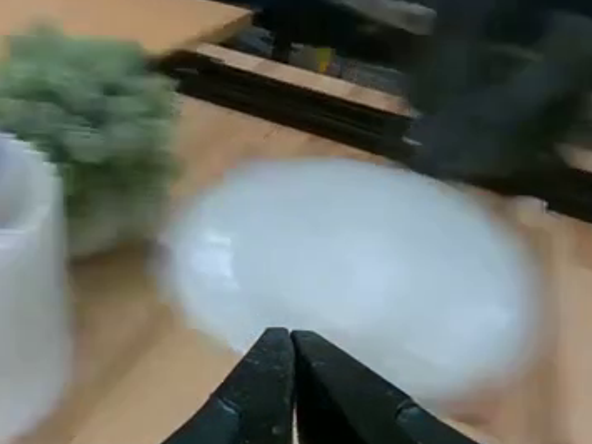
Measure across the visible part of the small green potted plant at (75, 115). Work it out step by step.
True size ≈ 13.8 cm
Edges: (7, 38), (161, 214)
Size in the image = sqrt((161 - 7)^2 + (214 - 38)^2) = 234 px
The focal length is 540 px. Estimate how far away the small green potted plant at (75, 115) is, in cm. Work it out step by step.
Depth = focal length * true size / size in the image = 540 * 13.8 / 234 = 31.8 cm
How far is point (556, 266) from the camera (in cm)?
43.1
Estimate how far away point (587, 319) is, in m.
0.383
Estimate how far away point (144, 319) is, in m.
0.339
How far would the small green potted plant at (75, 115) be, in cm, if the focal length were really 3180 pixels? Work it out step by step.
Depth = focal length * true size / size in the image = 3180 * 13.8 / 234 = 187.5 cm
